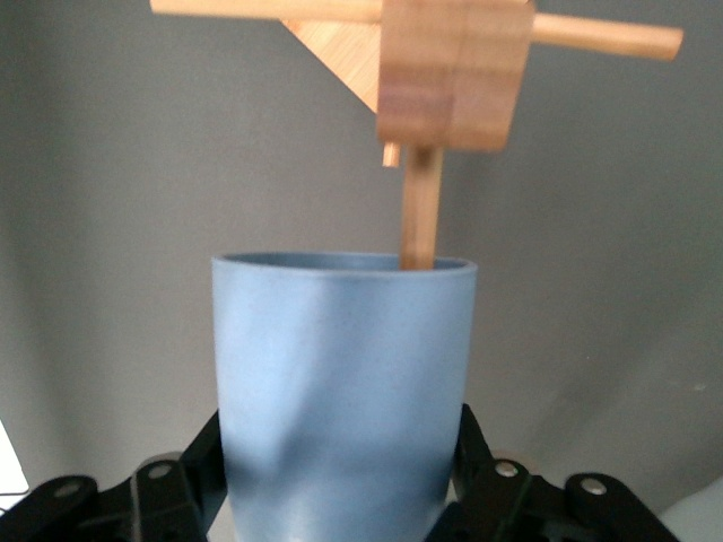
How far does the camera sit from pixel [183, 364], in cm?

63.7 centimeters

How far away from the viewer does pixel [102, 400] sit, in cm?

69.7 centimeters

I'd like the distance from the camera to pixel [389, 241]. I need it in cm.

49.8 centimeters

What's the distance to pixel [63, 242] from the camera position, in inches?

20.6 inches

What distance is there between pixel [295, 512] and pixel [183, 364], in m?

0.587 meters

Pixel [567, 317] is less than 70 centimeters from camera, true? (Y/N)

Y

